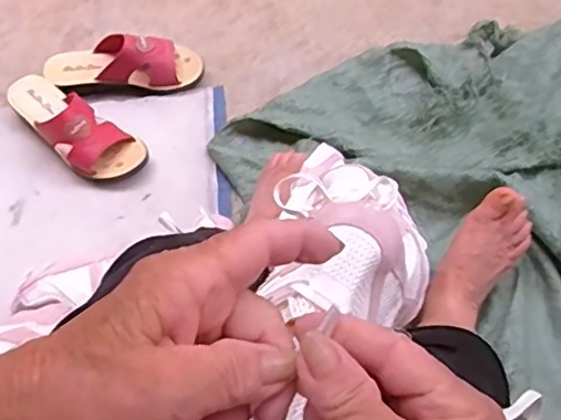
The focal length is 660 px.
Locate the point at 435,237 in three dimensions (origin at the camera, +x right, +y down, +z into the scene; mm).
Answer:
(208, 36, 885)

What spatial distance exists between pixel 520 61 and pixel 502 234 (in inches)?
13.58

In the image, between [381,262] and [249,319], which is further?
[381,262]

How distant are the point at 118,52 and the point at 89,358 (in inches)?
31.69

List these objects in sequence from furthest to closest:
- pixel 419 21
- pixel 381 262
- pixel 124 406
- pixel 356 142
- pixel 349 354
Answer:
pixel 419 21
pixel 356 142
pixel 381 262
pixel 349 354
pixel 124 406

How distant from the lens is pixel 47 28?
1.043 metres

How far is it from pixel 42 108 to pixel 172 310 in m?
0.794

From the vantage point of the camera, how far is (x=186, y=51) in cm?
100.0

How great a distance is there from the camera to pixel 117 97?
978 mm

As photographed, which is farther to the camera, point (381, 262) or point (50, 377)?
point (381, 262)

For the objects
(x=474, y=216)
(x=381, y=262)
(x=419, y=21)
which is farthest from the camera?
(x=419, y=21)

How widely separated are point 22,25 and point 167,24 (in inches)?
9.05

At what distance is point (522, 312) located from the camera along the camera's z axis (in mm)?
797

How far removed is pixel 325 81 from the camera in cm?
99.8

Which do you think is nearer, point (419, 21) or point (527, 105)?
point (527, 105)

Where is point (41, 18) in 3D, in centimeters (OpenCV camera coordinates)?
(-38.2, -30.7, 105.4)

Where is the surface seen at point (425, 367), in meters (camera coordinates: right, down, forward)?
(0.053, 0.057, 0.241)

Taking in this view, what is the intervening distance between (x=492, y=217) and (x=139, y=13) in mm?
652

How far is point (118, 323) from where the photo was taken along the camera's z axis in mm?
223

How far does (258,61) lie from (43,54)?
334mm

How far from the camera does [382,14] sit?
1.061 metres

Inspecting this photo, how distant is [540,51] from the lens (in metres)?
0.982

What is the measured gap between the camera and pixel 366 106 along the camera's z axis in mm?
960
